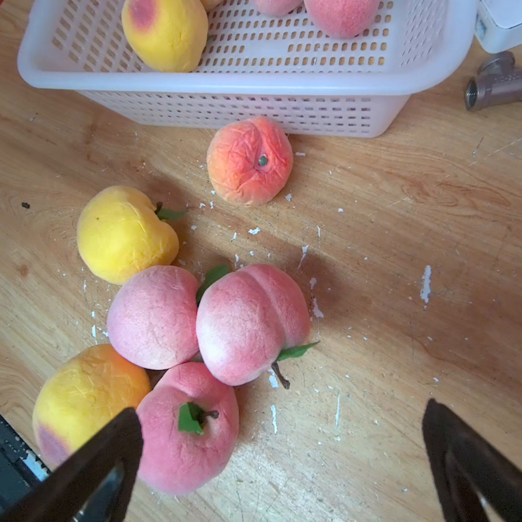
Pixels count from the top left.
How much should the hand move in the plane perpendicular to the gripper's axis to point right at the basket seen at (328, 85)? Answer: 2.5 centimeters right and 9.4 centimeters up
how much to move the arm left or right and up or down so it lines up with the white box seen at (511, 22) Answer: 19.0 centimeters right and 14.1 centimeters up
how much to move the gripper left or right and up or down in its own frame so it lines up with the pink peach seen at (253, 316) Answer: 2.0 centimeters left and 2.5 centimeters down
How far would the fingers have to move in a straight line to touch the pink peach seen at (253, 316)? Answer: 9.0 centimeters
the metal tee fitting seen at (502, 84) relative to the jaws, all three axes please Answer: 17.5 centimeters right, 9.8 centimeters up and 20.7 centimeters forward
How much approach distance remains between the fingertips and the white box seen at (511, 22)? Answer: 24.1 centimeters
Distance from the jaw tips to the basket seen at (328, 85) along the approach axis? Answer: 13.2 centimeters
